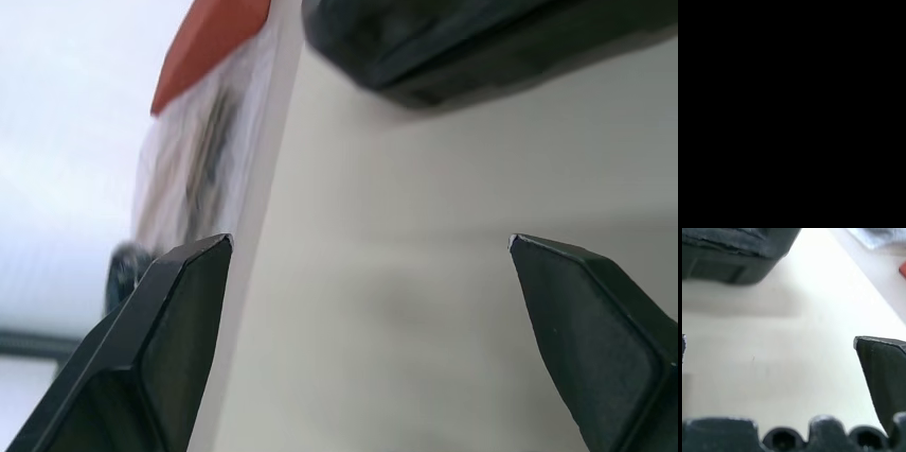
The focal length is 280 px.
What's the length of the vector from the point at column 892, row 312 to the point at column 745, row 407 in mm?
Looks like 197 mm.
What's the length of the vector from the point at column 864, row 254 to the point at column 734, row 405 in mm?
Looks like 281 mm.
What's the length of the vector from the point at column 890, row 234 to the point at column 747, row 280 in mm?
Looks like 323 mm.
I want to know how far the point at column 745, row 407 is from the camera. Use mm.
That's 120 mm.
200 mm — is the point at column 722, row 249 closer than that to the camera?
yes
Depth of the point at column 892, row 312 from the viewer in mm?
Looks like 273 mm.
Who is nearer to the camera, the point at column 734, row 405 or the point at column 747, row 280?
It looks like the point at column 734, row 405 is nearer.
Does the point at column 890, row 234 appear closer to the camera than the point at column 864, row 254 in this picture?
no
